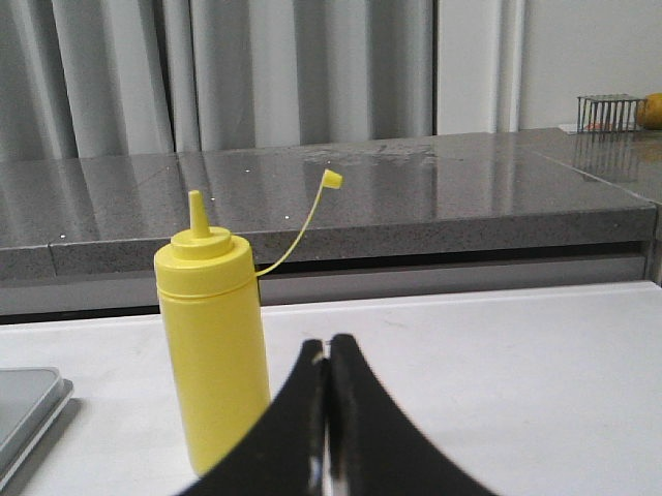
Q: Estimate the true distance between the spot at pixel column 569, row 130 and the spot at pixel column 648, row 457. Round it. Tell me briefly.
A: It comes to 89 centimeters.
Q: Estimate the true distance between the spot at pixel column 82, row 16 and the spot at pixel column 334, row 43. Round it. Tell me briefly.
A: It comes to 55 centimeters.
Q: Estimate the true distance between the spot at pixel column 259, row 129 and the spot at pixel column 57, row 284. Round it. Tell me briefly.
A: It comes to 73 centimeters.
